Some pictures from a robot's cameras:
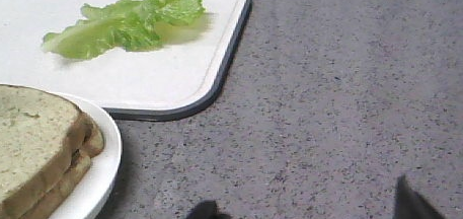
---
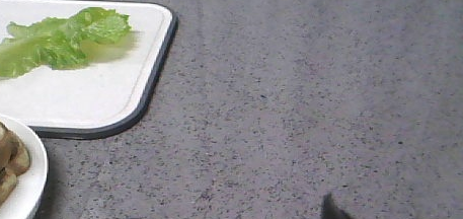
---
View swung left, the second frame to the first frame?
yes
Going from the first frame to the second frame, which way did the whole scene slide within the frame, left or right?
left
